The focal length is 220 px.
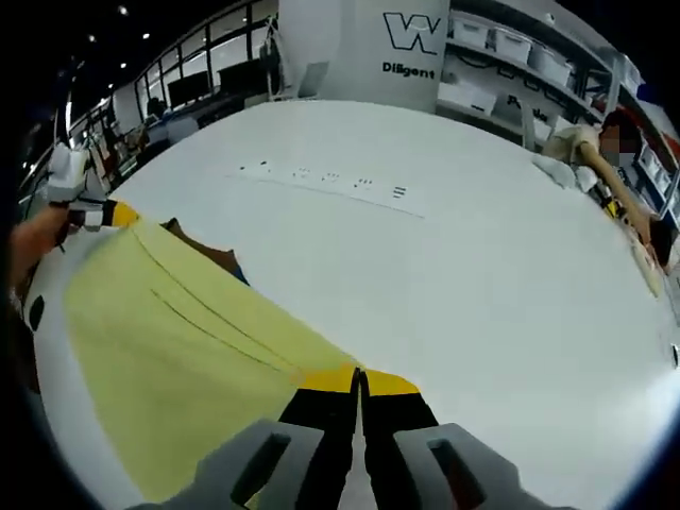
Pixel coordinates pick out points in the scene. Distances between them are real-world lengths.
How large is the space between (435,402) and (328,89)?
8.881ft

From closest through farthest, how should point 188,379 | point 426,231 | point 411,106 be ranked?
point 188,379 → point 426,231 → point 411,106

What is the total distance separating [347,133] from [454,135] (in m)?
0.271

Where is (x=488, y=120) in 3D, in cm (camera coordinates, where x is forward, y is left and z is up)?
(117.9, -101.5, 108.1)

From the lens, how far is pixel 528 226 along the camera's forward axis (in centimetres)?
22.2

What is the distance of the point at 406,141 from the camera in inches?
14.19

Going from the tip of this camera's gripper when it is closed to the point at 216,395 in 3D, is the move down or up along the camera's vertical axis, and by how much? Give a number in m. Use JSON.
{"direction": "down", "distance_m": 0.021}

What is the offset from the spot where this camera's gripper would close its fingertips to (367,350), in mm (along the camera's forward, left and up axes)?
(3, 2, 4)

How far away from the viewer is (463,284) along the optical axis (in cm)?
16.4

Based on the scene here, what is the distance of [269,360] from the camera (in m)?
0.115

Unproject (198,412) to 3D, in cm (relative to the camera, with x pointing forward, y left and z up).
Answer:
(8.8, 9.1, -8.7)

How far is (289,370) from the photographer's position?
0.369 ft

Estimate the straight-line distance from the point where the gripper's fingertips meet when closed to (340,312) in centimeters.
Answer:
3.6

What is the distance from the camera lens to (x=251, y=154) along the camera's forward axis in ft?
1.045

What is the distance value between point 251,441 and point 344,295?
11.6 centimetres

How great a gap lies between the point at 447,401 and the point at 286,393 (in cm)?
9.4

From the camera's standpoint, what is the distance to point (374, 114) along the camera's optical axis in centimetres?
50.6

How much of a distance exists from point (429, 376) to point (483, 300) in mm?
78

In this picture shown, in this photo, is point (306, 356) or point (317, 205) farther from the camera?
point (317, 205)

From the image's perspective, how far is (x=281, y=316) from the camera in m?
0.131

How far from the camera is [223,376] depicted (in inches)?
4.14

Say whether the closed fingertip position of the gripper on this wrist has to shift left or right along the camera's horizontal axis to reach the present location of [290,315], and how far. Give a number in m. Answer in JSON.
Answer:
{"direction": "left", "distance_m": 0.052}

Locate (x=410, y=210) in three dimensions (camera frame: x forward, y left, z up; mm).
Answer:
(221, -61, 56)

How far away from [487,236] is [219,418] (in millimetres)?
271

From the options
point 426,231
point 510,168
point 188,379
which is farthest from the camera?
point 510,168

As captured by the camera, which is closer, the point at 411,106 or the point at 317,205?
the point at 317,205
